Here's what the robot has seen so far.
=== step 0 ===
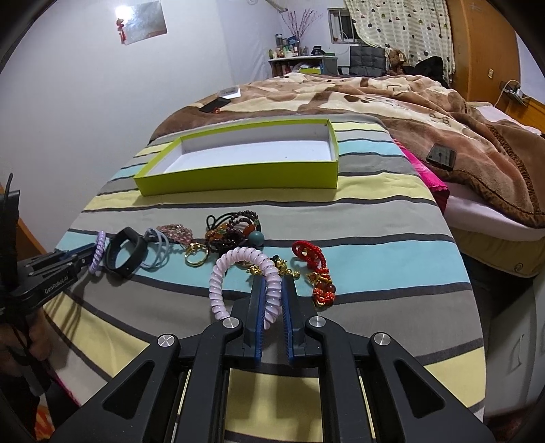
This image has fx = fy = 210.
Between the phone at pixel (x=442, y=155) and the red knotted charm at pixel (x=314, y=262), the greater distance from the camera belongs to the phone.
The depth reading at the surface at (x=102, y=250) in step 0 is 173 mm.
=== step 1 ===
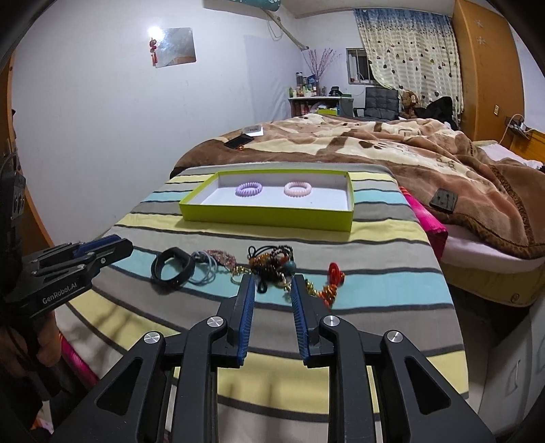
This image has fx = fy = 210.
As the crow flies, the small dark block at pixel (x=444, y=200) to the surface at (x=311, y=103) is 2505 mm.
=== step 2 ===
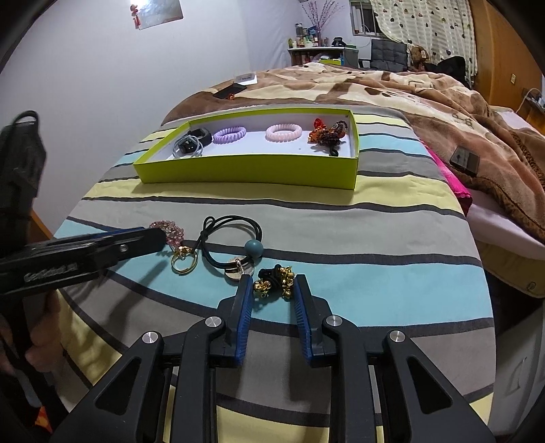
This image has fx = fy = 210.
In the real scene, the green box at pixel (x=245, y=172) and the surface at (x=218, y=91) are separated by 861 mm, point to point.
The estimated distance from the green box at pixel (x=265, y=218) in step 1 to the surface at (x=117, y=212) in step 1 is 1558 mm.
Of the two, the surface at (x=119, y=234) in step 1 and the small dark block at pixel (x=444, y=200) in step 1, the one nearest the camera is the surface at (x=119, y=234) in step 1.
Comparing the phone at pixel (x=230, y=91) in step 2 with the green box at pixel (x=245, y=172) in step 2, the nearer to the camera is the green box.
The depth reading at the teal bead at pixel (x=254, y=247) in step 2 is 141 mm.
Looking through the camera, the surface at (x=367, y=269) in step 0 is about 143 mm away.
